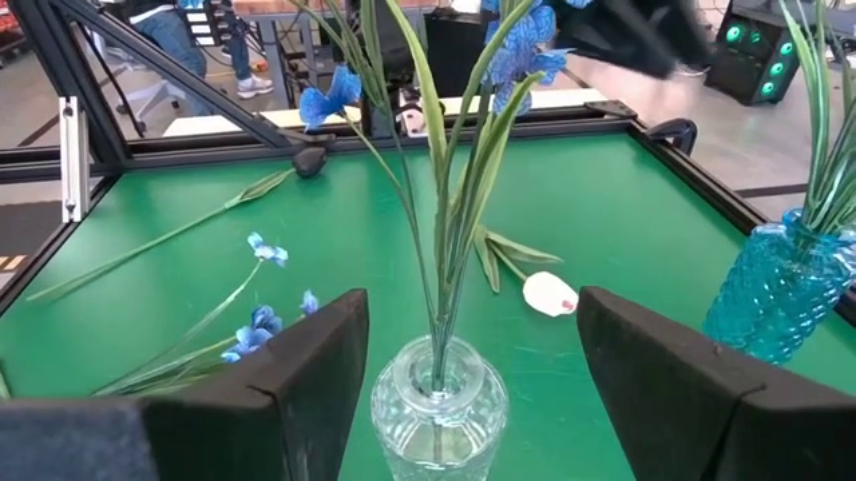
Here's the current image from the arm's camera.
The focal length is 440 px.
**Question:** So in this shot, is the teal vase right or left of the leaf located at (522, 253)?
**Answer:** right

**Question:** The teal vase stays put while the leaf is moved to it. Is that move closer to the camera or farther from the camera?
**Answer:** closer

